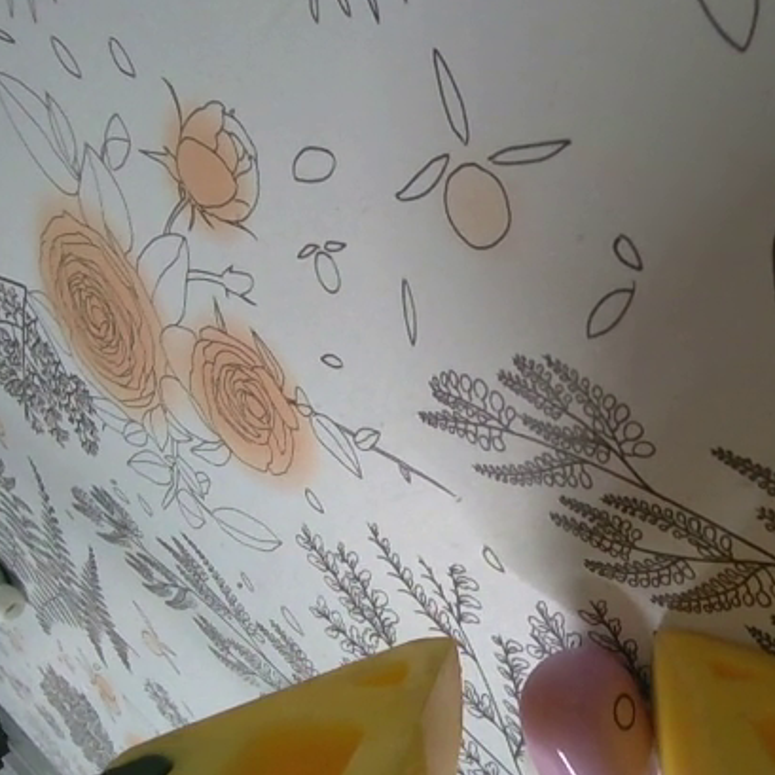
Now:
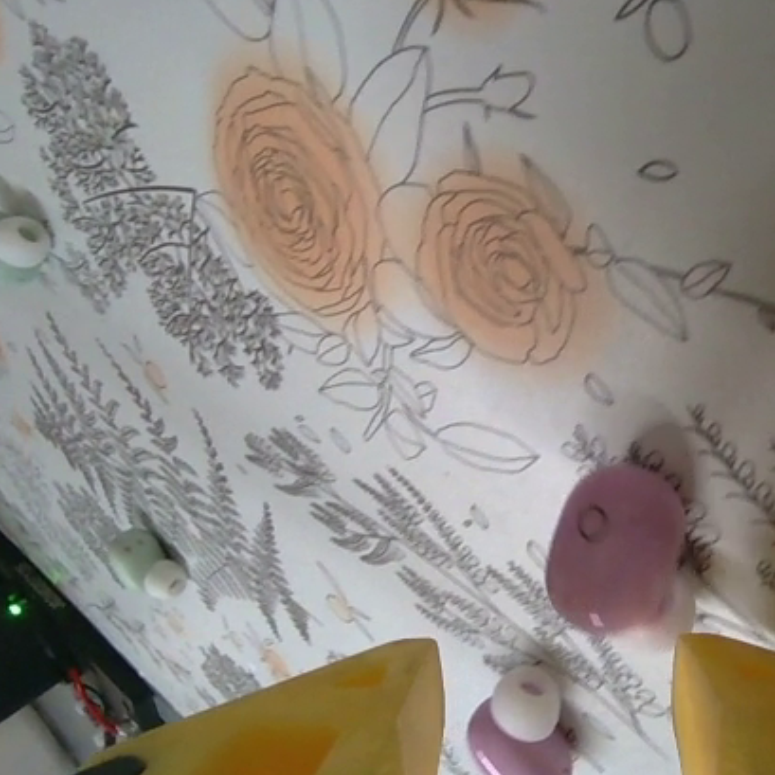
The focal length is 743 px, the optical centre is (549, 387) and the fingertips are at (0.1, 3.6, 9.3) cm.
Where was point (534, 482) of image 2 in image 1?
[280, 560]
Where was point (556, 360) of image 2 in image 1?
[285, 474]
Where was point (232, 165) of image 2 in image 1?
[54, 277]
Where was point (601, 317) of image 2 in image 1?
[310, 450]
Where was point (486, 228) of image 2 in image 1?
[232, 371]
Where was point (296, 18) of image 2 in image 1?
[96, 188]
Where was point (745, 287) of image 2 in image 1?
[390, 449]
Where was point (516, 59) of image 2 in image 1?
[241, 263]
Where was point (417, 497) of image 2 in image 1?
[203, 559]
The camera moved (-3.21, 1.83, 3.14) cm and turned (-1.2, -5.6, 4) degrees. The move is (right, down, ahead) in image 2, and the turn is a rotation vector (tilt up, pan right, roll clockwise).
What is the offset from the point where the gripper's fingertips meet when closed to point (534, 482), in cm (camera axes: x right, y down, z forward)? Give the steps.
Same point in image 1: (280, 560)
Lens distortion: small
Corrected for the turn = (280, 560) rotated by (1.2, 5.6, -4) degrees = (372, 554)
Parallax in x = 372 - 534 = -162 px
Pixels from centre = 372 - 549 = -177 px
Depth = (focal length * move right - pixels from centre * move ahead) / parallax = (743 * (-3.21) - (-177) * 3.14) / (-162) = (-2385.03 - (-555.78)) / (-162) = -1829.25 / (-162) = 11.3 cm
Right of the camera = (x - centre x) * depth / focal length = (534 - 549) * 11.3 / 743 = -0.2 cm
Down from the camera = (y - centre y) * depth / focal length = (482 - 387) * 11.3 / 743 = 1.4 cm
Offset = (right, down, depth) - fingertips = (-0.2, 1.4, 11.3) - (0.1, 3.6, 9.3) = (-0.3, -2.2, 2.0) cm
Between the fingers? no
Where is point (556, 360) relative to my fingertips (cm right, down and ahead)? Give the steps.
Same point in image 1: (285, 474)
Lens distortion: small
Corrected for the turn = (285, 474) rotated by (1.2, 5.6, -4) degrees = (371, 471)
Parallax in x = 371 - 556 = -185 px
Pixels from centre = 371 - 549 = -178 px
Depth = (focal length * move right - pixels from centre * move ahead) / parallax = (743 * (-3.21) - (-178) * 3.14) / (-185) = (-2385.03 - (-558.92)) / (-185) = -1826.11 / (-185) = 9.9 cm
Right of the camera = (x - centre x) * depth / focal length = (556 - 549) * 9.9 / 743 = 0.1 cm
Down from the camera = (y - centre y) * depth / focal length = (360 - 387) * 9.9 / 743 = -0.4 cm
Offset = (right, down, depth) - fingertips = (0.1, -0.4, 9.9) - (0.1, 3.6, 9.3) = (0.0, -4.0, 0.6) cm
Between the fingers? no
